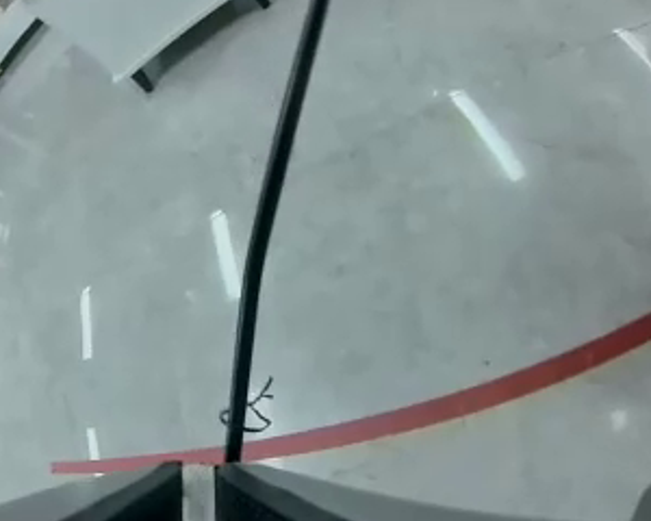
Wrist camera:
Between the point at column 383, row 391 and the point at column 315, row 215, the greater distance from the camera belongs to the point at column 315, row 215.
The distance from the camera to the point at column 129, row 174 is 71 cm.
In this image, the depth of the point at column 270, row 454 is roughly 41 cm.
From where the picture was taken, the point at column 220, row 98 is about 69 cm away.
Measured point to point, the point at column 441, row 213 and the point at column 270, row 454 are 41 cm apart.
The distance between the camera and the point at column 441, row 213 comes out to 48 cm.
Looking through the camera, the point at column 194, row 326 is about 51 cm away.
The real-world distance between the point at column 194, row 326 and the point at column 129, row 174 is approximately 47 cm.
